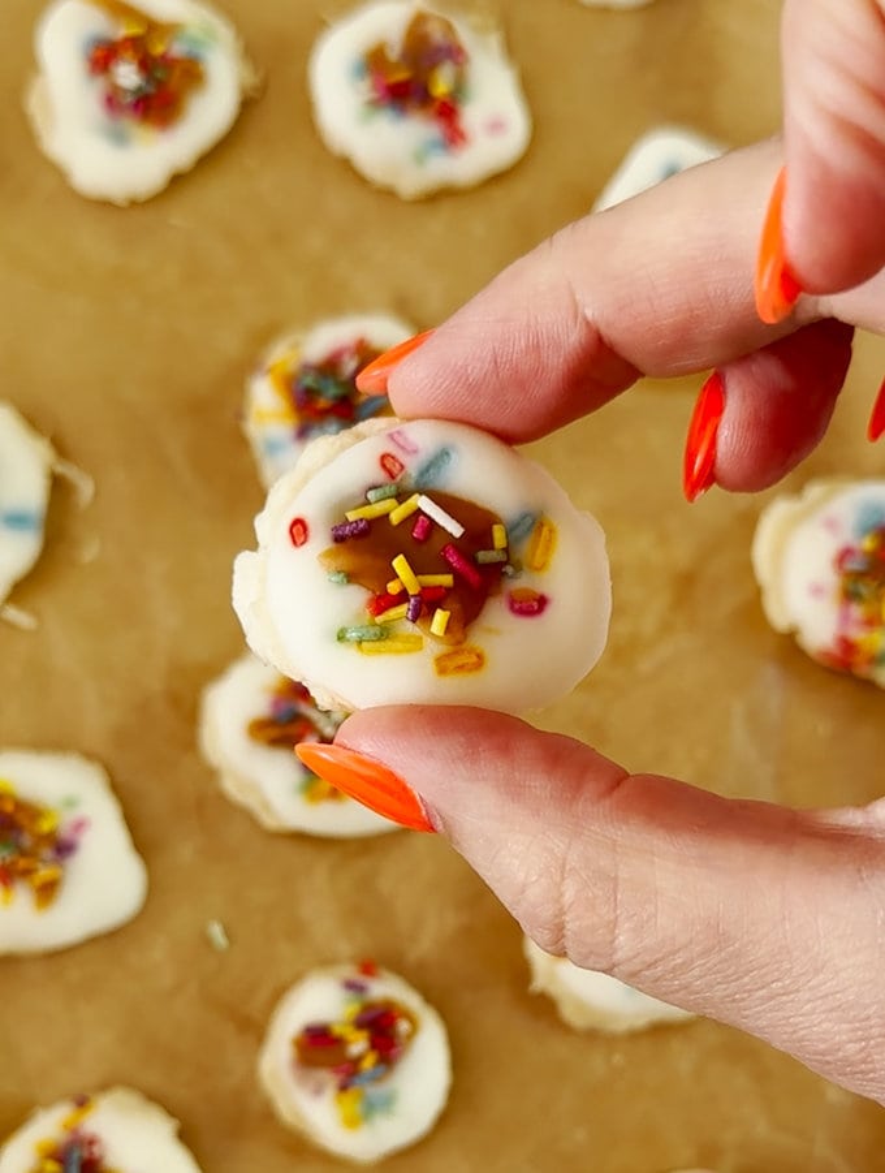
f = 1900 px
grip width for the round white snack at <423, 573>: 0.045 metres
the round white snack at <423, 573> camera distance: 0.224 metres
